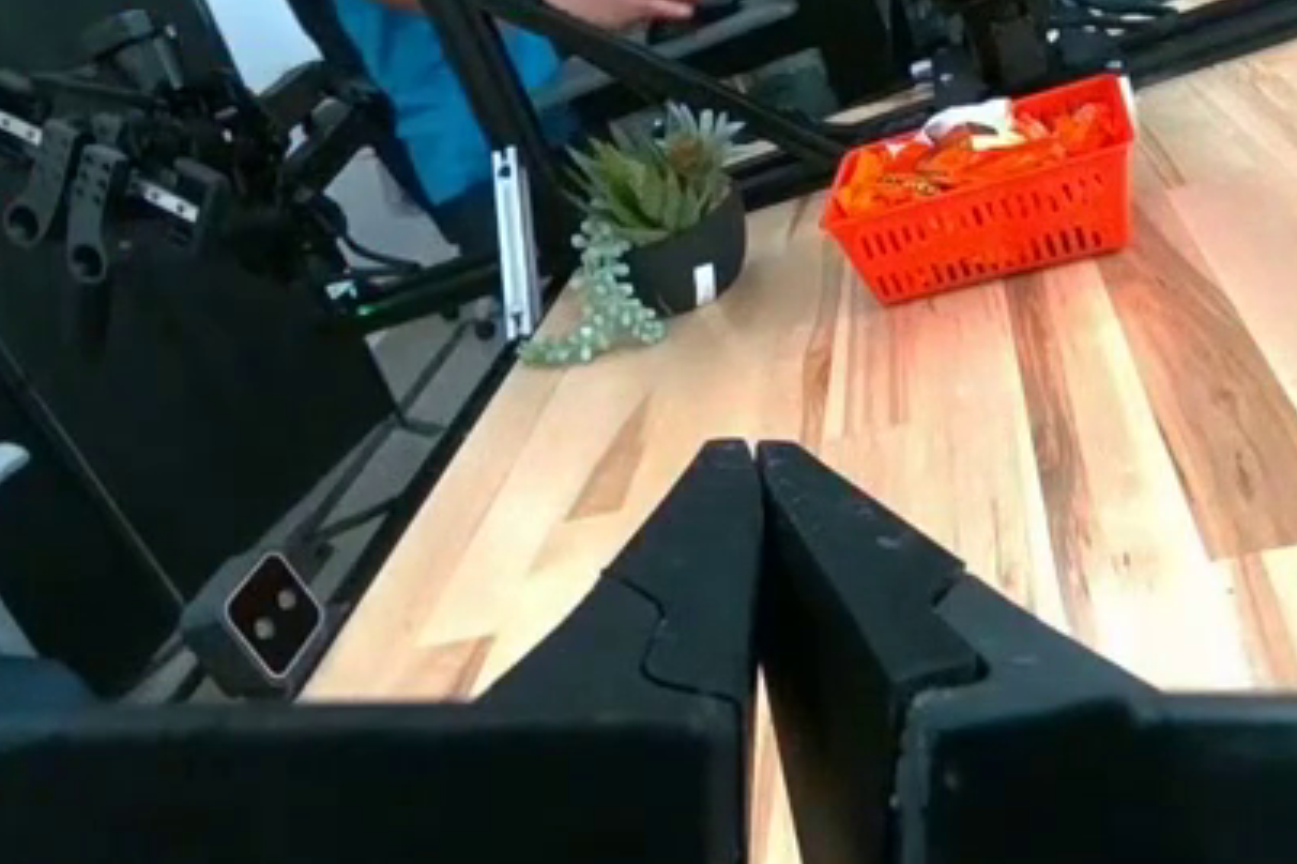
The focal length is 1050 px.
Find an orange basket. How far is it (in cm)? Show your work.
Position in the image: (1041, 220)
Edges: (838, 243), (1127, 156)
Apparent span = √((1127 - 838)² + (243 - 156)²) = 302 px
Actual span ≈ 14.1 cm
Depth = focal length · actual span / apparent span = 1050 · 14.1 / 302 = 49.0 cm
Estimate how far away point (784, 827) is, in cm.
29.0
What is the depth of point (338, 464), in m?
2.849
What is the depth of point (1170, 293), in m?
0.453
